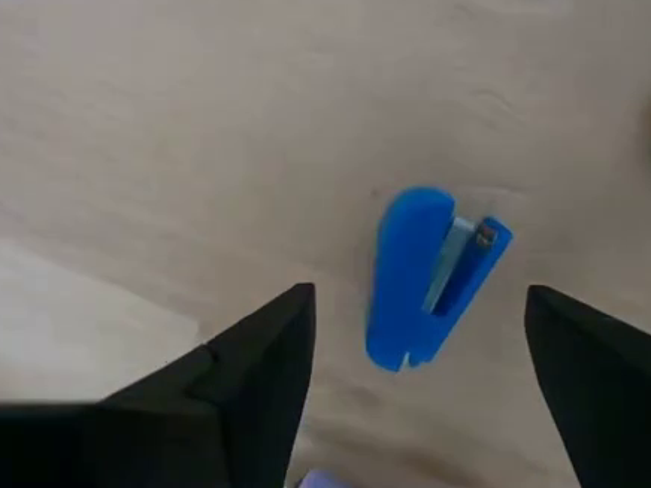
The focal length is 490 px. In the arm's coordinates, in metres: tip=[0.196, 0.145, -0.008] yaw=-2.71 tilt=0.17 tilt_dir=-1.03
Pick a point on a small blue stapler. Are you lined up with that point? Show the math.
Small blue stapler: pixel (418, 279)
Where the gripper would land: (427, 307)
Offset right in the image: about -0.003 m
Offset up in the image: about 0.008 m
Image right, in the arm's axes = (cos(yaw), sin(yaw)) = (cos(-2.71), sin(-2.71)) = (-0.908, -0.418)
Image up, in the arm's axes = (-sin(yaw), cos(yaw)) = (0.418, -0.908)
Move = offset right * image right + offset up * image up = -0.003 * (-0.908, -0.418) + 0.008 * (0.418, -0.908) = (0.006, -0.006) m
Target = tip + move = (0.196, 0.145) + (0.006, -0.006) = (0.202, 0.139) m
Distance to move = sqrt(0.006^2 + (-0.006)^2) = 0.008 m
Lined up (within 0.02 m)? 0.008 < 0.02, so yes
